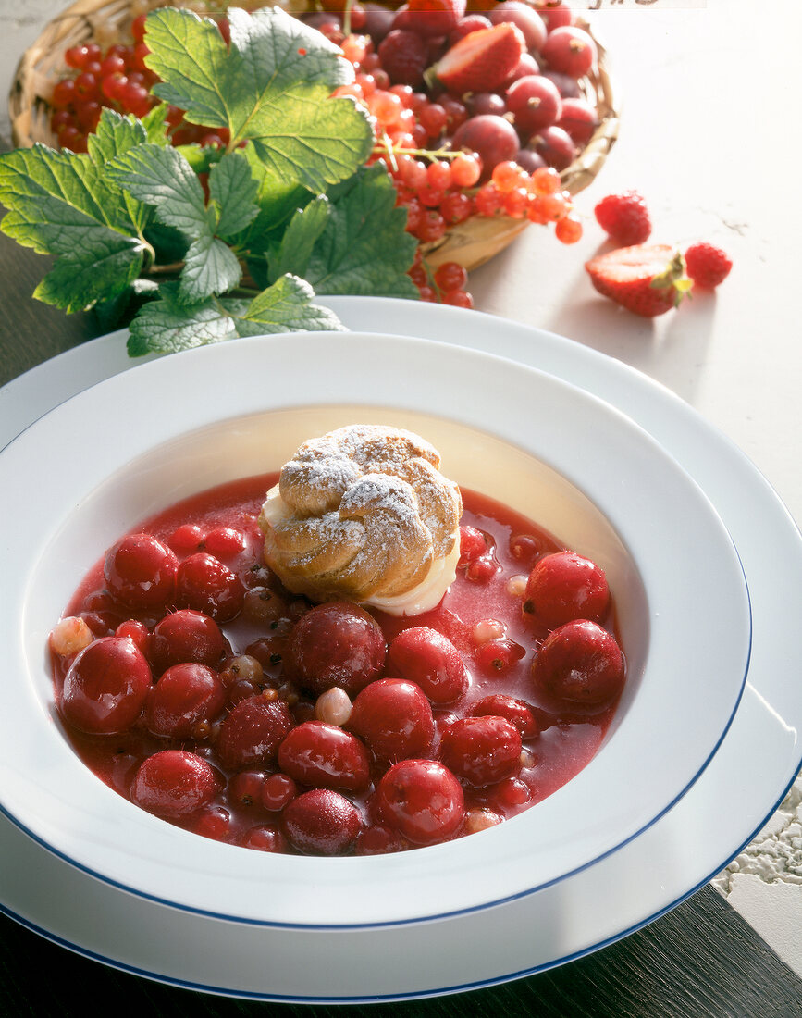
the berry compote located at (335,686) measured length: 144 mm.
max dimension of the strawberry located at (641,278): 37 mm.
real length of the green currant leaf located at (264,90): 81 mm.
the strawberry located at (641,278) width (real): 25 mm.
